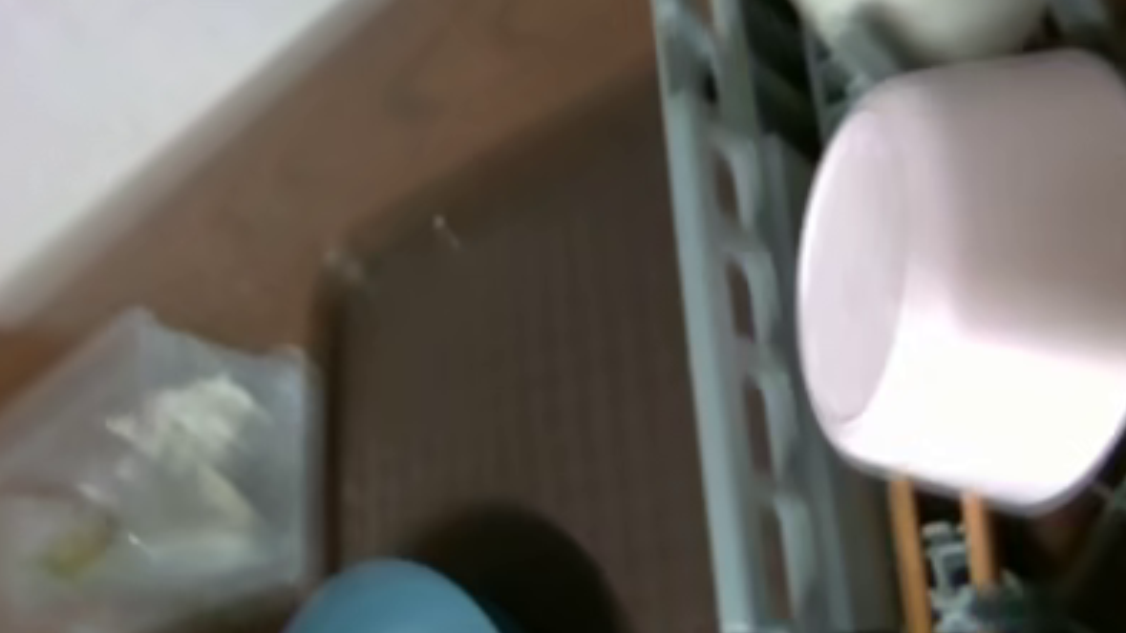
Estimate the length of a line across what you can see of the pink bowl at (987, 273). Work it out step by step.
Real size ≈ 10.4 cm
Edges: (984, 61), (984, 496)
Size in pixels = 496 − 61 = 435 px
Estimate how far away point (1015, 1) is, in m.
0.274
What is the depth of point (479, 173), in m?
0.492
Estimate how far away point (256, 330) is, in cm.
61.4
